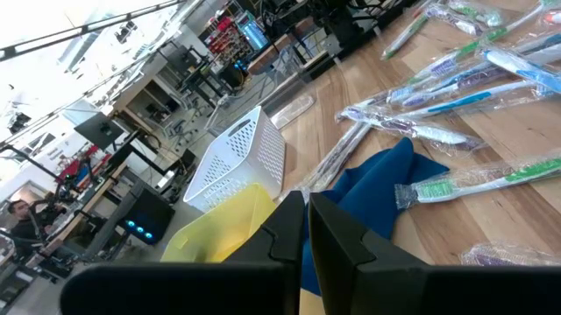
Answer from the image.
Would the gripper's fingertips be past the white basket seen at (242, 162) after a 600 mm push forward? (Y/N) Y.
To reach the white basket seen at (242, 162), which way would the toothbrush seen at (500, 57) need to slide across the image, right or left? left
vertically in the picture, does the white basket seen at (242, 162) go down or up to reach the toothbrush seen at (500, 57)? up
